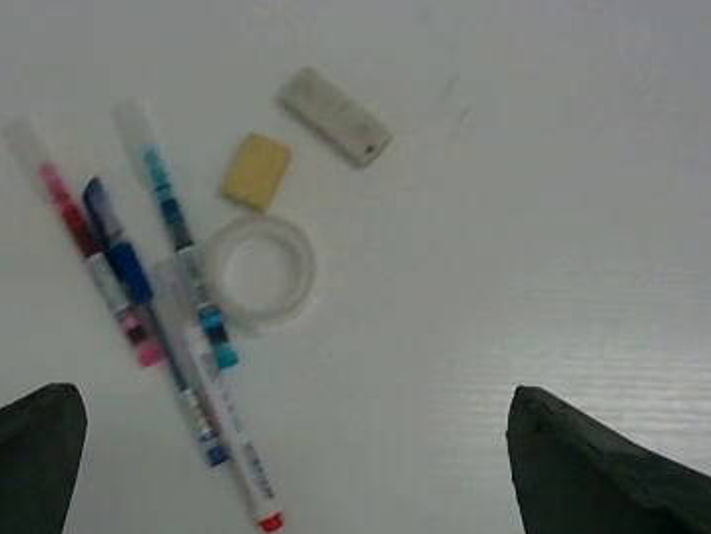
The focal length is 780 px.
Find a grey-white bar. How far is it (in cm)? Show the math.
Position in the image: (331, 116)
Edge pixels: (289, 81), (382, 153)
Size in pixels = √((382 − 289)² + (153 − 81)²) = 118 px
Physical size ≈ 5.7 cm
Distance from the camera = focal length × physical size / size in pixels = 780 × 5.7 / 118 = 37.7 cm
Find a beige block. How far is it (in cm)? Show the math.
Position in the image: (257, 170)
Edge pixels: (239, 204), (272, 138)
Size in pixels = √((272 − 239)² + (204 − 138)²) = 74 px
Physical size ≈ 3.5 cm
Distance from the camera = focal length × physical size / size in pixels = 780 × 3.5 / 74 = 36.9 cm
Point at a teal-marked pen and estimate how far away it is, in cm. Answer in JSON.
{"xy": [168, 216], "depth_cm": 36.9}
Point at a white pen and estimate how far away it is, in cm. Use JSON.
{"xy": [247, 475], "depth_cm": 34.9}
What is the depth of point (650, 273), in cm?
36.0
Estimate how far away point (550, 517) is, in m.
0.122
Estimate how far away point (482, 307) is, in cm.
36.1
